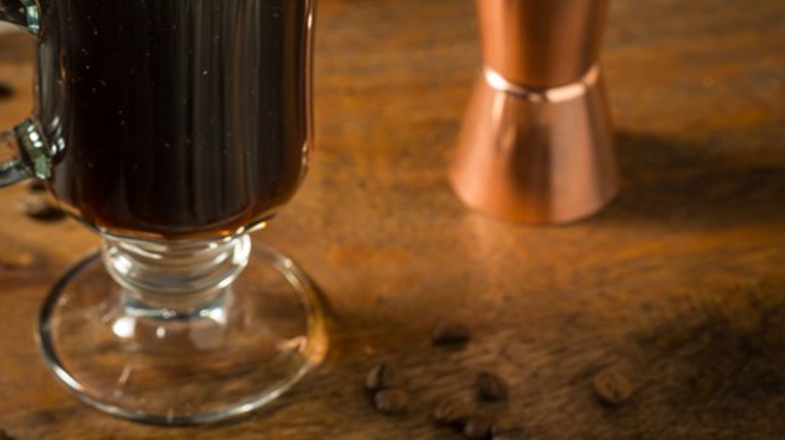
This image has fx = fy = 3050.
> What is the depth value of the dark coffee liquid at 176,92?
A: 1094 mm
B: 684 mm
B
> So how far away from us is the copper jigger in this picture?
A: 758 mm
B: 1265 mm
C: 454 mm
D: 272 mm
A
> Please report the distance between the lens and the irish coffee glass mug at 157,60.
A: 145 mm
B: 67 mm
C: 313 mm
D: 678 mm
D
